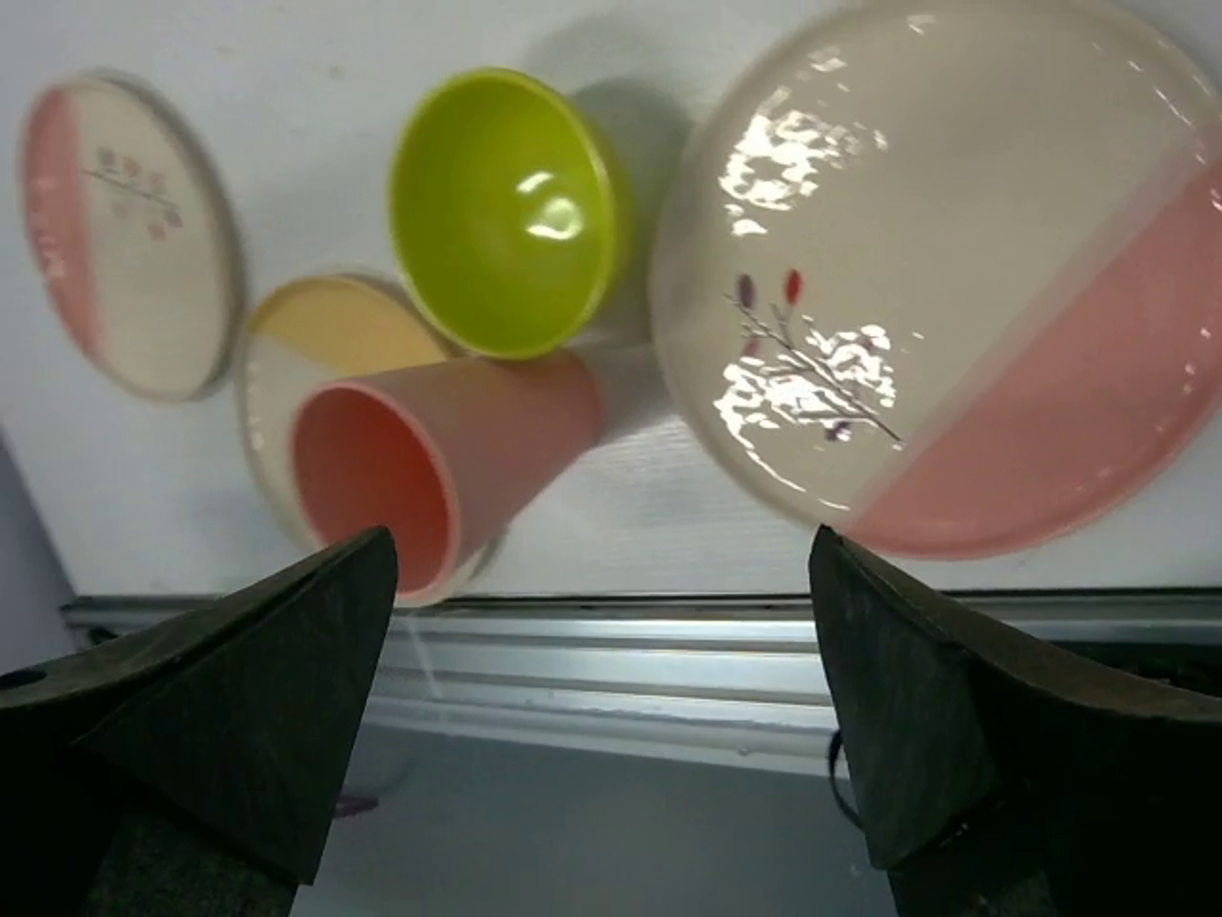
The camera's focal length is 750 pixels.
### If a crop mistakenly cut the plate @ (128, 230) out of the photo, which half was kept, right or left?
Right.

### Does moving the plate @ (128, 230) to the image centre require decreasing its x-coordinate?
No.

